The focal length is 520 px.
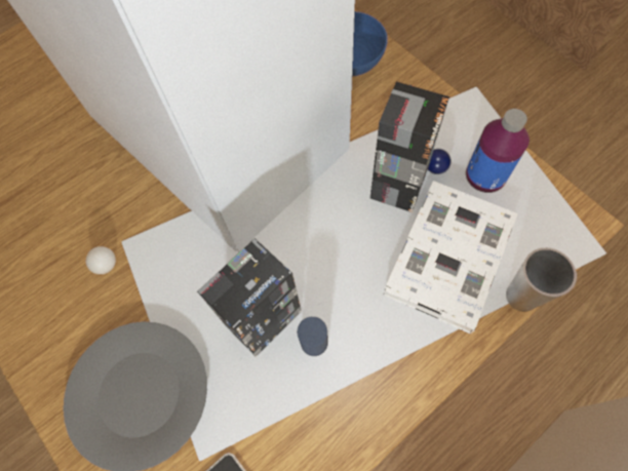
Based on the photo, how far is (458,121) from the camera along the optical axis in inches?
35.65

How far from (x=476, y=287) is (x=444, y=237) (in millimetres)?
89

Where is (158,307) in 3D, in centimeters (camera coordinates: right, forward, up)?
(-23.8, 79.4, -11.0)

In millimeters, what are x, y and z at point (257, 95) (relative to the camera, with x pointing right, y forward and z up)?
(-64, 581, 157)

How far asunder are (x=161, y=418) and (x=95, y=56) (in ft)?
1.569

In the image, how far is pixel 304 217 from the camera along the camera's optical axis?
844mm

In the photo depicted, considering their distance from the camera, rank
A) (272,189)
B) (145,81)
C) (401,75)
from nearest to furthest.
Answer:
(145,81), (272,189), (401,75)

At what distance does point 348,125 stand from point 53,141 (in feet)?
1.744

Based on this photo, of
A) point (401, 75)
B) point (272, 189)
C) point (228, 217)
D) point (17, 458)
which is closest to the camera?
point (228, 217)

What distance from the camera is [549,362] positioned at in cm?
153.8

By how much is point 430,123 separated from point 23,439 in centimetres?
150.7

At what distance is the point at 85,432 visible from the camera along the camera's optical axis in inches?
28.11

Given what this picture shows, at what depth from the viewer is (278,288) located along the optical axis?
621mm

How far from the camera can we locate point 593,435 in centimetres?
112.5

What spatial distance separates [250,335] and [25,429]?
1238 millimetres

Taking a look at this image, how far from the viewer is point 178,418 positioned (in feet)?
2.362

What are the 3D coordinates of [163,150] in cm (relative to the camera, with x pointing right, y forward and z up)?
(-19.0, 65.3, 10.7)

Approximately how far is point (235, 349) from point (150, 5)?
503mm

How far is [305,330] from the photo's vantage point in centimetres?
69.9

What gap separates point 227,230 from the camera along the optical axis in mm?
753

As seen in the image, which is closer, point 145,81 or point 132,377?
point 145,81

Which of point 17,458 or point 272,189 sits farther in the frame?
point 17,458

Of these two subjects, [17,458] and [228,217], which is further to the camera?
[17,458]
